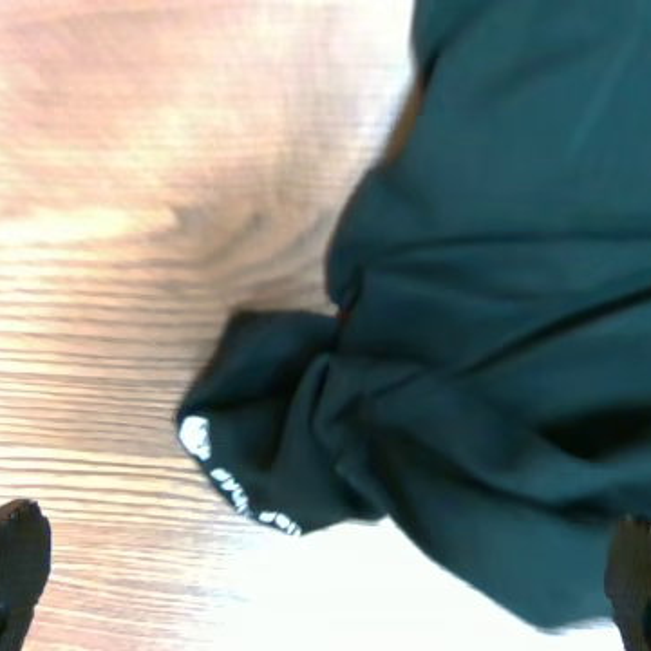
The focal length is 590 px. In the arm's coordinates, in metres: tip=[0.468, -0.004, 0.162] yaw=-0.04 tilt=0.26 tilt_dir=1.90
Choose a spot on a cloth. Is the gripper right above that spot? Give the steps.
Cloth: pixel (612, 346)
Where the gripper would land: (366, 326)
Gap right in the image ~ 0.103 m
Gap up in the image ~ -0.005 m
Image right, in the arm's axes = (cos(yaw), sin(yaw)) = (cos(-0.04), sin(-0.04)) = (0.999, -0.040)
Image up, in the arm's axes = (-sin(yaw), cos(yaw)) = (0.040, 0.999)
Move = gap right * image right + gap up * image up = 0.103 * (0.999, -0.040) + (-0.005) * (0.040, 0.999) = (0.103, -0.009) m
New position = tip + move = (0.468, -0.004) + (0.103, -0.009) = (0.571, -0.013) m
Distance to move = sqrt(0.103**2 + (-0.009)**2) = 0.103 m
Lined up (within 0.02 m)? 0.103 >= 0.02, so no
